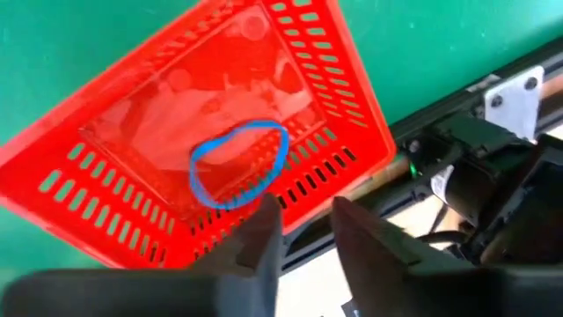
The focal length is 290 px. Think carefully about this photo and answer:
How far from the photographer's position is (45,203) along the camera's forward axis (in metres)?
0.124

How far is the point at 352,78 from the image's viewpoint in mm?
133

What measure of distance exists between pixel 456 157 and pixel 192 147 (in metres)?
0.164

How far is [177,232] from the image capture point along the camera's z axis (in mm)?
193

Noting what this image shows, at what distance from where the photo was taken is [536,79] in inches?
8.33

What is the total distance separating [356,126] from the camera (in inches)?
6.42

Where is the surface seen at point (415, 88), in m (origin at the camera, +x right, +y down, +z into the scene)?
(0.097, -0.053, 0.210)

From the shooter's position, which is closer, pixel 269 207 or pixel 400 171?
pixel 269 207

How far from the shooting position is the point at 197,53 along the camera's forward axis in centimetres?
15.6

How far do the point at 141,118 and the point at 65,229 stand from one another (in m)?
0.068

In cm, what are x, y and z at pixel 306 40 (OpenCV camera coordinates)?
(1.1, -6.1, 14.6)

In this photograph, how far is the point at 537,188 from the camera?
12.6cm

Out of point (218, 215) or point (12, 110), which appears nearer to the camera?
point (12, 110)

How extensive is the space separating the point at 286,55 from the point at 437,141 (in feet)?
0.371

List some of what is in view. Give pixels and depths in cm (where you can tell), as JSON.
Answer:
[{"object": "red basket", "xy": [219, 129], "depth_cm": 17.9}, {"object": "single blue rubber band", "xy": [239, 163]}, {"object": "metal bracket", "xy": [515, 92], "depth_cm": 21.0}]

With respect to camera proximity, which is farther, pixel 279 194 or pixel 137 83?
pixel 279 194

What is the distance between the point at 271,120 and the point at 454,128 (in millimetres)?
121

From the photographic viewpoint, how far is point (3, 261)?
0.182 m
